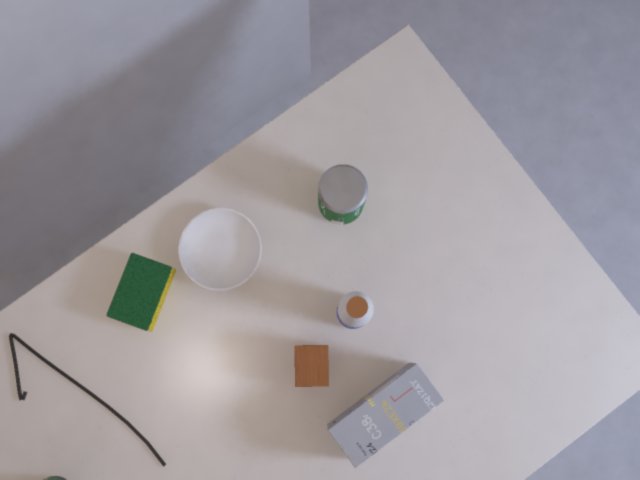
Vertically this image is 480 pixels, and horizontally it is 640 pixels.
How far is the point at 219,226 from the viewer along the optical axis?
1214mm

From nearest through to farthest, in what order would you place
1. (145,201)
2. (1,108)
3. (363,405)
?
(363,405) < (1,108) < (145,201)

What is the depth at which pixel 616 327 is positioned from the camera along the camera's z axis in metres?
1.20

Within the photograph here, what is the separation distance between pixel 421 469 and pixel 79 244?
1.31 metres

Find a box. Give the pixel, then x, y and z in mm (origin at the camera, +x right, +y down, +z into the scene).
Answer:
(384, 413), at (92, 248, 1084)

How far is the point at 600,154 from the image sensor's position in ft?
7.10

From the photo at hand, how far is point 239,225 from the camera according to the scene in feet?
3.97

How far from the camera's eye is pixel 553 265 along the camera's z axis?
47.66 inches

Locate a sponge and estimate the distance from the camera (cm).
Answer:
(141, 292), 116.5 cm

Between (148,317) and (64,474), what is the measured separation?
0.897ft

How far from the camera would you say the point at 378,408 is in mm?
1085

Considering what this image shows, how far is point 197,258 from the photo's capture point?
3.958 feet

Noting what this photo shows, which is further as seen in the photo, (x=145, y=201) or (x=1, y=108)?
(x=145, y=201)

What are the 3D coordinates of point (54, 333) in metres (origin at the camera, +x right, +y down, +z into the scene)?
(-0.418, 0.147, 1.195)

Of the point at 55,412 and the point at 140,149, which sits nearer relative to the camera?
the point at 55,412

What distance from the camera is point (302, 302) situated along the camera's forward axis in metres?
1.20

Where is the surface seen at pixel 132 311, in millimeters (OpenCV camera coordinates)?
(-286, 109, 1161)

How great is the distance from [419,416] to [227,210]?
0.43 m

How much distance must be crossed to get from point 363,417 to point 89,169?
1006mm
